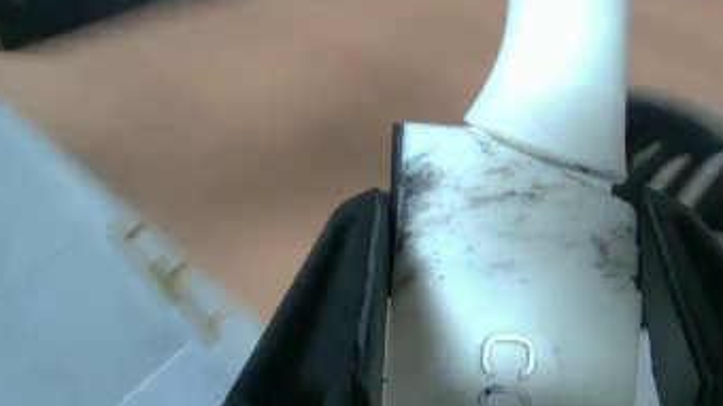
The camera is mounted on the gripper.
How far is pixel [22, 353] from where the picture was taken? It's about 116.6 centimetres away.
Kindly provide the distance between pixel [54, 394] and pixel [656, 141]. I get 116.8 centimetres.
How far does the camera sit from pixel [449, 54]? Roughly 68.2 centimetres from the viewpoint.
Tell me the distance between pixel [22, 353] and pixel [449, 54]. About 87.0 centimetres.
